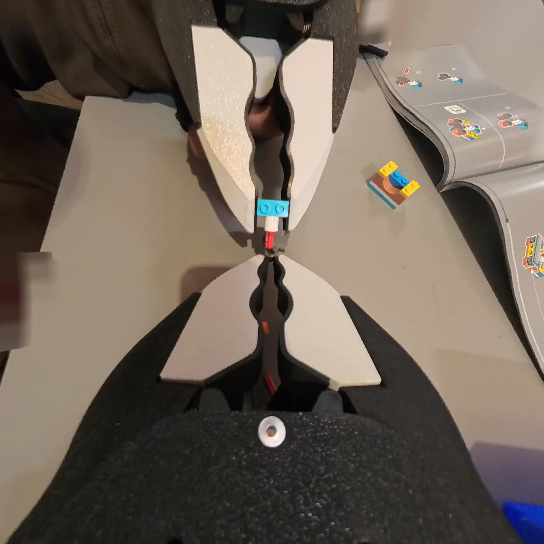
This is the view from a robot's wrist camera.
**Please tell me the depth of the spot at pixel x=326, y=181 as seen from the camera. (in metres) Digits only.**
0.203

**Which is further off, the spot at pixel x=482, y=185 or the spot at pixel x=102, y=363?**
spot at pixel x=482, y=185

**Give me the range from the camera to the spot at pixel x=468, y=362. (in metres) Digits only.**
0.168

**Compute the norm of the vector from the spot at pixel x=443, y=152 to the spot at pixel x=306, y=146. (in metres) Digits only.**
0.158

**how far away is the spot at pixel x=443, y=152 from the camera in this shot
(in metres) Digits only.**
0.199

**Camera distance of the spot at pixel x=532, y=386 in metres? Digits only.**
0.168

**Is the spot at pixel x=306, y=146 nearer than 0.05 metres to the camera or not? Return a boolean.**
false

